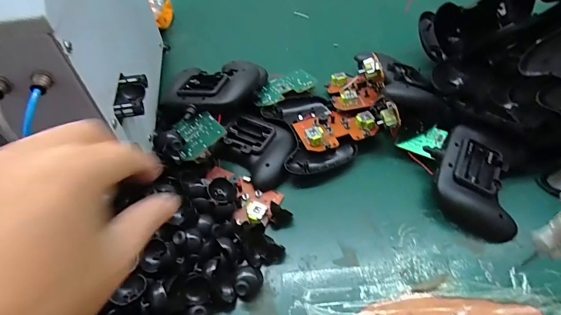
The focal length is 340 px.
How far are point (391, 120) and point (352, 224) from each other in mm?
120

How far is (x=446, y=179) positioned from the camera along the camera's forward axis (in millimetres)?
347

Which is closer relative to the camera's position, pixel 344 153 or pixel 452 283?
pixel 452 283

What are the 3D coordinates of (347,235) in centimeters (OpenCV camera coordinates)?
(6.8, 8.0, 34.7)

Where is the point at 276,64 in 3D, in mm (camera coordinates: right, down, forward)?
(-6, -147, 538)

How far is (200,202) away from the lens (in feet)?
1.130

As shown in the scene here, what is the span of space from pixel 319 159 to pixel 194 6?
0.443 meters

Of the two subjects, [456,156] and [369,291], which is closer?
[369,291]

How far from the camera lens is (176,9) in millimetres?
651

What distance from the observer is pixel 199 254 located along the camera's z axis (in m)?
0.314

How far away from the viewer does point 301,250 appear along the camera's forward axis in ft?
1.109

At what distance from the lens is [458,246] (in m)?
0.332

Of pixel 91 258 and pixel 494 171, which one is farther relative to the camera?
pixel 494 171

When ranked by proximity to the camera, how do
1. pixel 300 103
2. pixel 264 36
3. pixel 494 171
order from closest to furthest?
pixel 494 171 < pixel 300 103 < pixel 264 36

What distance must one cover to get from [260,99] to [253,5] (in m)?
0.295

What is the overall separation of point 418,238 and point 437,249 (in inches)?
0.79

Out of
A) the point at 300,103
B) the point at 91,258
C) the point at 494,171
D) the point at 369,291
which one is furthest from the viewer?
the point at 300,103

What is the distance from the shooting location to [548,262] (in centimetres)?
32.0

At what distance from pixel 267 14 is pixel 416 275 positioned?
50.3 centimetres

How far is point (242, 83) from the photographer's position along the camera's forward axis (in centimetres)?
42.6

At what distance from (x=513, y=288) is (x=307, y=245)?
0.615 ft

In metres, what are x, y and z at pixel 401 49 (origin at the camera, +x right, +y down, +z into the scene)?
(0.179, -0.159, 0.506)

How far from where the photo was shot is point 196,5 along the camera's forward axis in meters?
0.661
